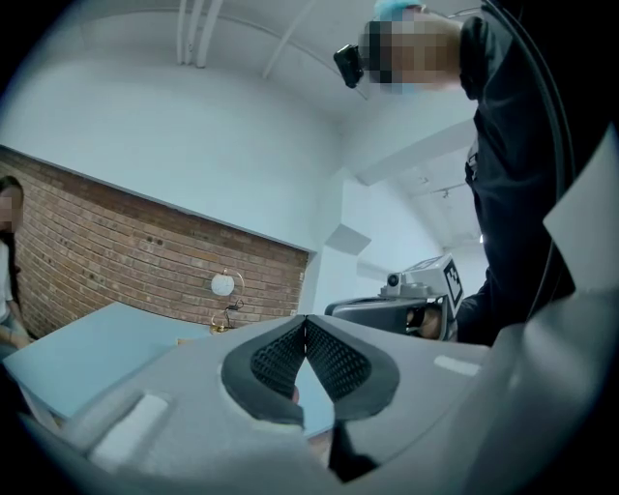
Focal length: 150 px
Operator: the surface at (327, 298) further from lens than the surface at (355, 120)
True or false?
Robot: False
Operator: the surface at (305, 183) further from lens than the surface at (376, 209)
True or false?
Robot: False
Operator: the surface at (362, 126) further from lens than the surface at (210, 229)
True or false?
Robot: True
